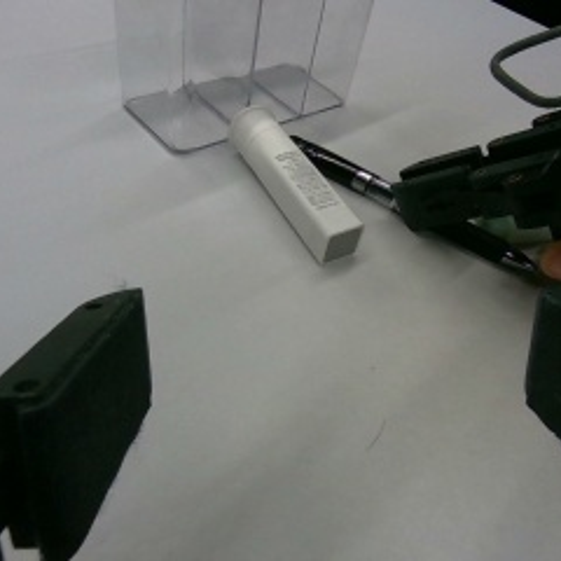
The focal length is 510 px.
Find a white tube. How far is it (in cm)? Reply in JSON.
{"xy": [328, 227], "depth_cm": 21.0}
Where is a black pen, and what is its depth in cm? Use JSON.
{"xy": [475, 239], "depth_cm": 23.9}
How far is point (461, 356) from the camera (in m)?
0.202
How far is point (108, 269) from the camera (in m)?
0.199
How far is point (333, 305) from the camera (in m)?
0.208
